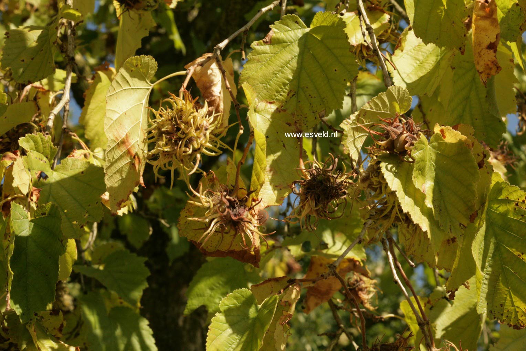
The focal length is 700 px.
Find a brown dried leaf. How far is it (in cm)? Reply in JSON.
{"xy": [214, 85], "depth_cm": 41.5}
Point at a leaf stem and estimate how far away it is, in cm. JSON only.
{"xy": [169, 76], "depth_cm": 40.9}
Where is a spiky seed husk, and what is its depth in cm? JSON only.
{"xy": [183, 136], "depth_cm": 39.7}
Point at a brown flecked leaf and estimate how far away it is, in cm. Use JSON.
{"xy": [217, 238], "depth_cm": 42.4}
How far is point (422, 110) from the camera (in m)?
0.53
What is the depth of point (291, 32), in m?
0.44
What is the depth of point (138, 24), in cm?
52.4
